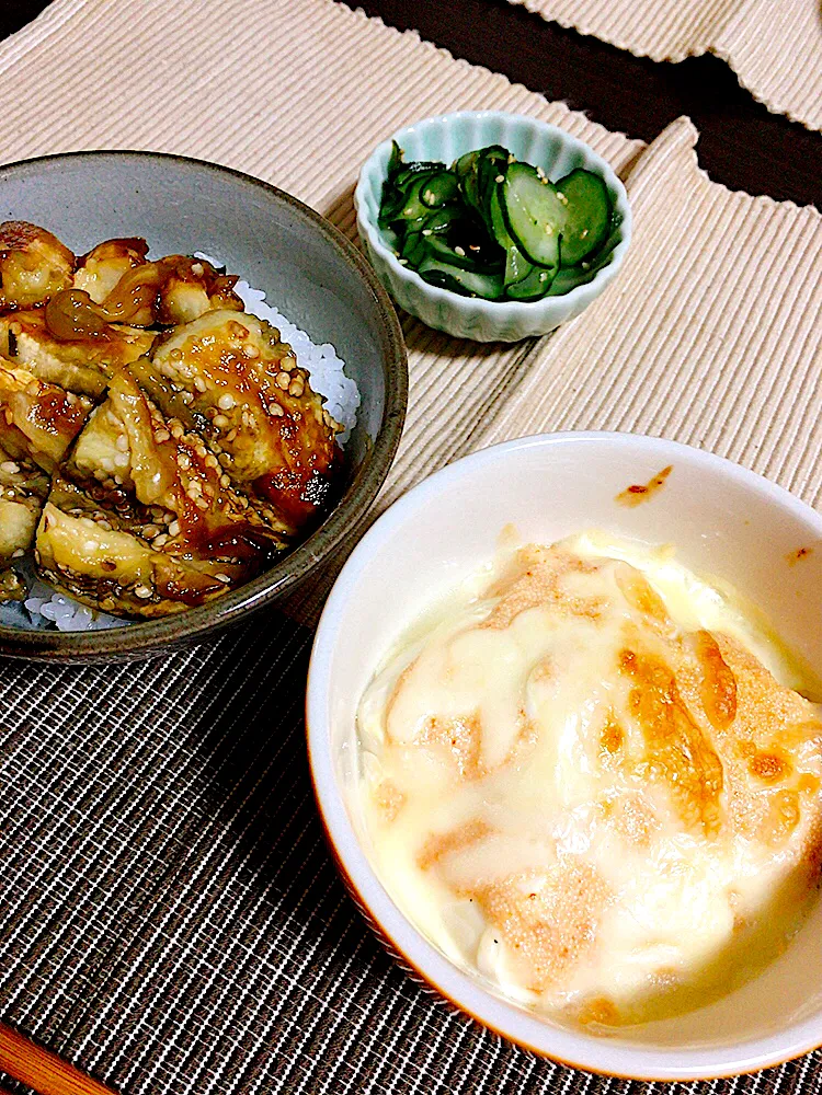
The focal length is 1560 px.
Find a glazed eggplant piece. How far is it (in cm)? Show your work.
Position in the image: (148, 515)
Opposite edges: (71, 458), (244, 580)
Span in pixels = sqrt((244 - 71)^2 + (580 - 458)^2) = 212 px
True span: about 5.4 cm
Distance from the camera = focal length * true span / span in pixels = 1560 * 5.4 / 212 = 39.7 cm
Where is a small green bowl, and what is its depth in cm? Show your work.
Position in the image: (527, 150)
Opposite edges: (372, 154), (602, 290)
Span in pixels = sqrt((602 - 372)^2 + (290 - 154)^2) = 267 px
True span: about 8.6 cm
Distance from the camera = focal length * true span / span in pixels = 1560 * 8.6 / 267 = 50.2 cm
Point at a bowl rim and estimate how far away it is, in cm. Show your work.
Position in the image: (479, 301)
Opposite edges: (354, 194), (626, 249)
Span in pixels = sqrt((626 - 354)^2 + (249 - 194)^2) = 278 px
True span: about 8.7 cm
Distance from the camera = focal length * true span / span in pixels = 1560 * 8.7 / 278 = 48.8 cm
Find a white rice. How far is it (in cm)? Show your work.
Position in the image: (322, 385)
Opposite edges: (46, 625), (322, 343)
Span in pixels = sqrt((322 - 46)^2 + (625 - 343)^2) = 395 px
True span: about 11.4 cm
Distance from the camera = focal length * true span / span in pixels = 1560 * 11.4 / 395 = 45.0 cm
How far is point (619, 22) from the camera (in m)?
0.610
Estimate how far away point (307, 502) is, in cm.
41.8
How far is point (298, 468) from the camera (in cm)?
41.6
